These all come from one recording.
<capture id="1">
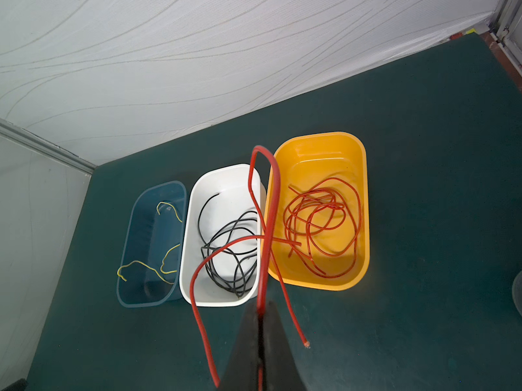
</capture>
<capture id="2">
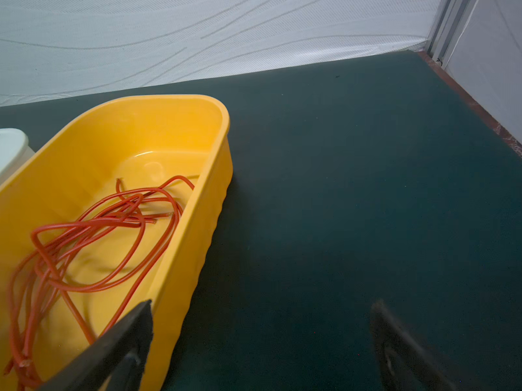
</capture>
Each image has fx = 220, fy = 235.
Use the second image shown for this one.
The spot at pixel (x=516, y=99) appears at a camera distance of 9.8 inches.
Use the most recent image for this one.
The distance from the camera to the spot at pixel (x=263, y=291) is 6.4 inches.
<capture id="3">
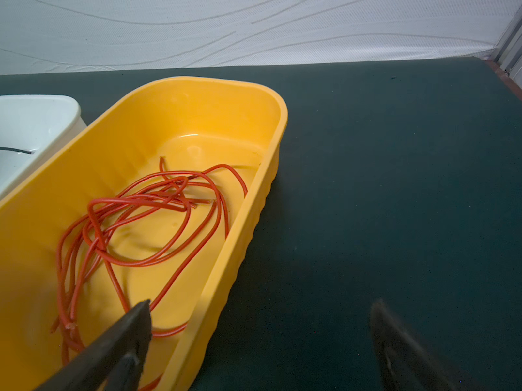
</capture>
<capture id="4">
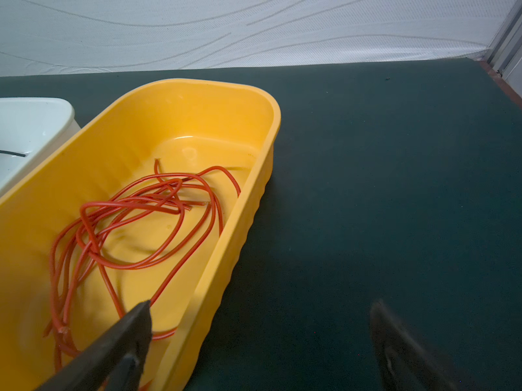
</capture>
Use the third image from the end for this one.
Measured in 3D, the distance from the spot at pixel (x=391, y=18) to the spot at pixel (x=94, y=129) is 17.1 inches.
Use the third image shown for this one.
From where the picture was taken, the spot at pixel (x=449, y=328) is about 5.4 inches away.
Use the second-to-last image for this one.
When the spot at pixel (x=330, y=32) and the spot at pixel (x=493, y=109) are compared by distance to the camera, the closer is the spot at pixel (x=493, y=109).
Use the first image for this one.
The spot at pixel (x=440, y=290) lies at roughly 12.1 inches from the camera.
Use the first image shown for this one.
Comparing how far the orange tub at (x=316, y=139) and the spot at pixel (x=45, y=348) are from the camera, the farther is the spot at pixel (x=45, y=348).
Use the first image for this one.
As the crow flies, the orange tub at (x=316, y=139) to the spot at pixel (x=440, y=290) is 11.1 inches.
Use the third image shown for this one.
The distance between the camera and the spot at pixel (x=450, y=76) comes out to 11.3 inches.
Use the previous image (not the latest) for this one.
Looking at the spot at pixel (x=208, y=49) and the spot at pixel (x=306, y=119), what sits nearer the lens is the spot at pixel (x=306, y=119).
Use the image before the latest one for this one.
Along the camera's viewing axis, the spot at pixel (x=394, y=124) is 9.7 inches out.
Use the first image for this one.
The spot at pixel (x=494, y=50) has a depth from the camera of 15.2 inches.
